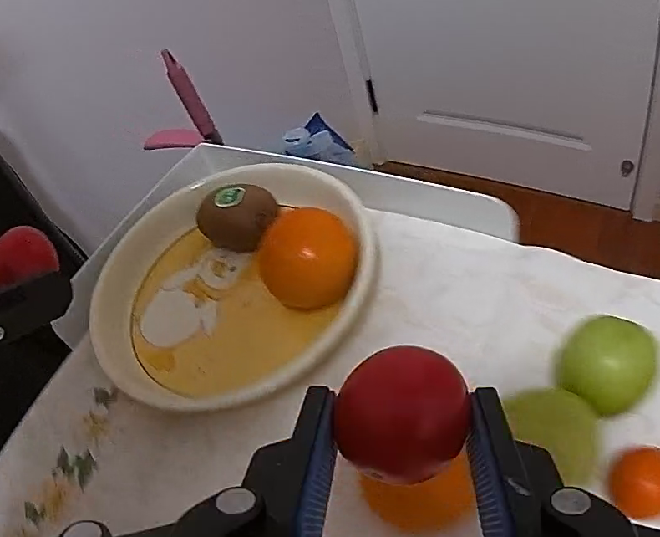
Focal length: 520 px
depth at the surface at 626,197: 1179 mm.
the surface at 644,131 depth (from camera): 1004 mm.
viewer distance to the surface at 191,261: 370 mm.
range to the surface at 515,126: 1219 mm.
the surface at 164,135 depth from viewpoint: 607 mm.
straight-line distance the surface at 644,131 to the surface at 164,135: 1029 mm.
